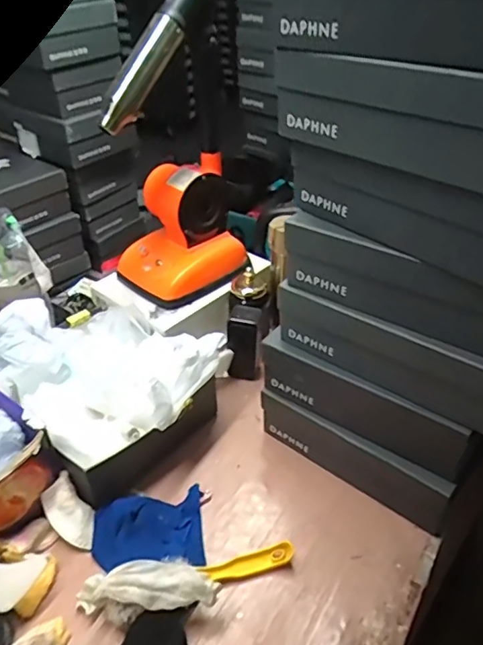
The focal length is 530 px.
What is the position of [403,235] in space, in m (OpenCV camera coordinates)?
(0.170, -0.091, 0.556)

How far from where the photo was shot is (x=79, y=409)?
0.82 metres

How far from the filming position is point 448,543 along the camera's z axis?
1.05 m

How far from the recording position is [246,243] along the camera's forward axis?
3.760ft

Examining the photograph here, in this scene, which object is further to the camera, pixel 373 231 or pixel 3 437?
pixel 3 437

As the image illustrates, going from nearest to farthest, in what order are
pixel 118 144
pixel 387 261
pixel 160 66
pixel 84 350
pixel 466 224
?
pixel 466 224
pixel 387 261
pixel 160 66
pixel 84 350
pixel 118 144

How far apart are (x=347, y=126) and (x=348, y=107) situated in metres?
0.02

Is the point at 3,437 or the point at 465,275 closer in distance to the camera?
the point at 465,275

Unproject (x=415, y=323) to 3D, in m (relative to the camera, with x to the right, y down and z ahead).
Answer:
(0.196, 0.001, 0.600)

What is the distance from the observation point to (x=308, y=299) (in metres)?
0.68

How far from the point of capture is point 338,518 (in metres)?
0.74

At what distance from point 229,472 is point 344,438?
0.19 metres

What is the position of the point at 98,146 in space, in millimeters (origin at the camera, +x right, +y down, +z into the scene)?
(-290, -356, 1058)

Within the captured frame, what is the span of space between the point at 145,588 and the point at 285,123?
0.56 m

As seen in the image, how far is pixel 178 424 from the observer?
0.83 meters

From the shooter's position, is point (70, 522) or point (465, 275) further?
point (70, 522)

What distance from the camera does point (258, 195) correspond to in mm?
1175

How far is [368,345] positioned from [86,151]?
715 millimetres

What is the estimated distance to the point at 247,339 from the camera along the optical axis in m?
0.90

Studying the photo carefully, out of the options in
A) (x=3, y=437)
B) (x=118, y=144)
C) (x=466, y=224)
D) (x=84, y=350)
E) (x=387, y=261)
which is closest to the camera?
(x=466, y=224)

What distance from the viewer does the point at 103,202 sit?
1.16m

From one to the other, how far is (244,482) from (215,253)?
0.41 m

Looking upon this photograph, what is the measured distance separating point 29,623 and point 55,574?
0.06 m
